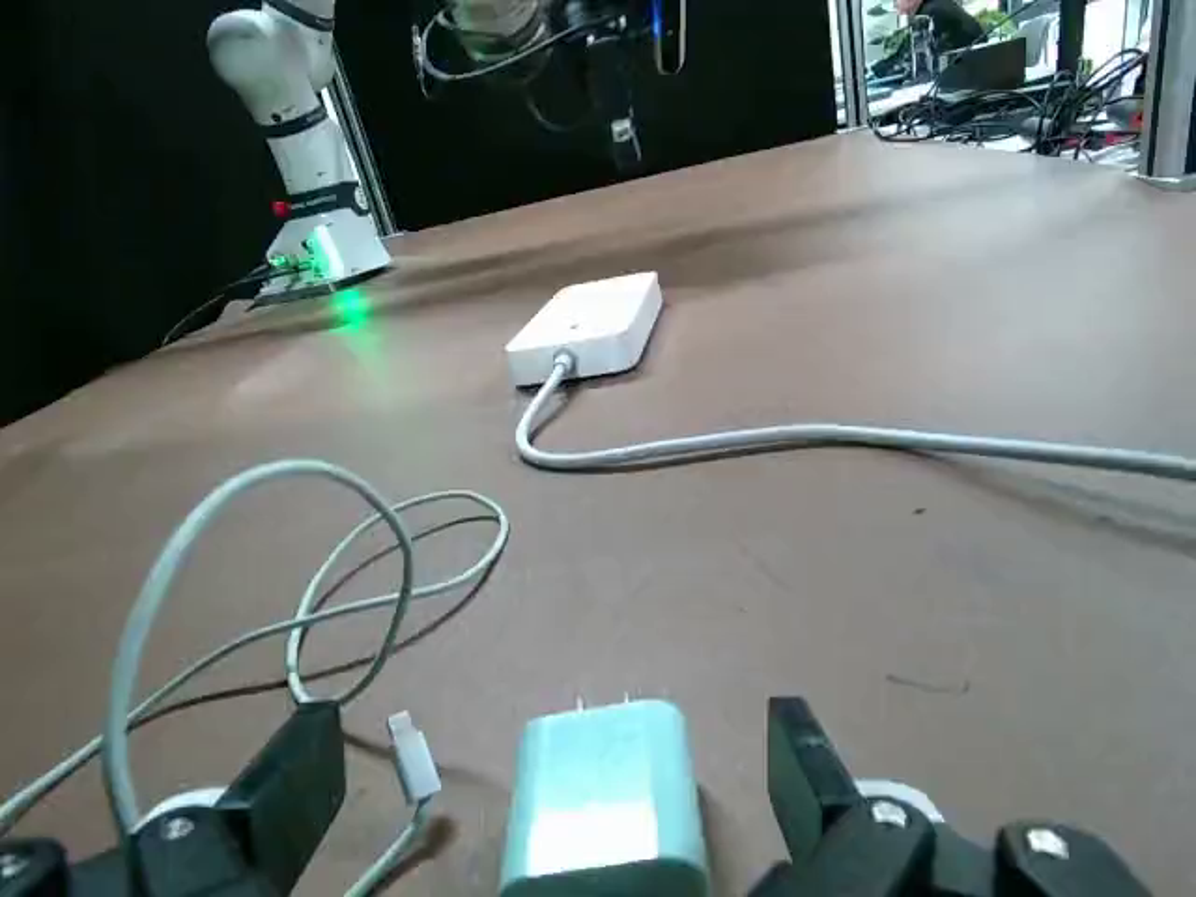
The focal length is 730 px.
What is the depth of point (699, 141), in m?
1.682
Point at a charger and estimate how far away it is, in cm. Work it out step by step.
Location: (604, 821)
Edges: (512, 798), (697, 798)
Size in pixels = 697 - 512 = 185 px
True size: about 4.1 cm
Distance from the camera = focal length * true size / size in pixels = 730 * 4.1 / 185 = 16.2 cm
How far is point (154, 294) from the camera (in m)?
1.004
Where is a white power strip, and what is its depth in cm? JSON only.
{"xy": [600, 322], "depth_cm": 48.8}
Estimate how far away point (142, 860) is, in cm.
9.0
